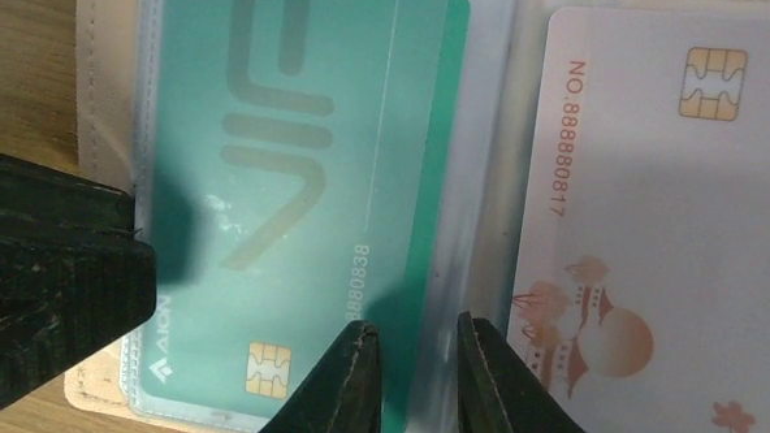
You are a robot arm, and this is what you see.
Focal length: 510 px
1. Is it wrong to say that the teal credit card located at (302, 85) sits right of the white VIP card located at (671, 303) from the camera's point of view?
yes
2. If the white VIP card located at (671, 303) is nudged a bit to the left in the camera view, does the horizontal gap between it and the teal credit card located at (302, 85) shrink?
yes
